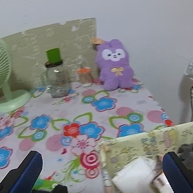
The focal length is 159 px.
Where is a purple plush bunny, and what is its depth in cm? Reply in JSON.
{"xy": [115, 64], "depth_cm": 60.1}
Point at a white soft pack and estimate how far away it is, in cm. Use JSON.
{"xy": [137, 183], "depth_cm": 22.9}
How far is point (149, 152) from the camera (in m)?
0.279
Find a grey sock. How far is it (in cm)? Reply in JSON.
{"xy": [189, 156], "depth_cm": 24.5}
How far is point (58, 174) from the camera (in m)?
0.320
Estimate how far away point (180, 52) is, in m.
0.727
